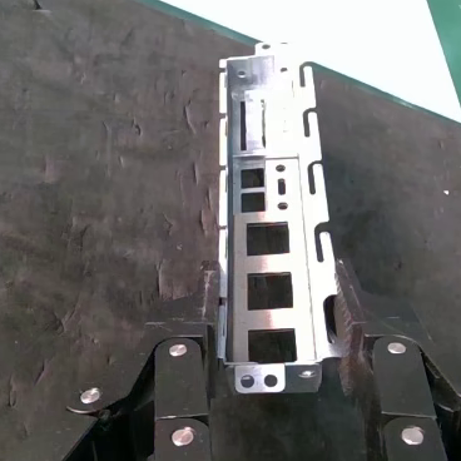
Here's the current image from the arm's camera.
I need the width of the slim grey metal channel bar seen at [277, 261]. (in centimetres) 3.4 cm
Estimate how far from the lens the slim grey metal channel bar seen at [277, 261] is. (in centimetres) 16.8 cm
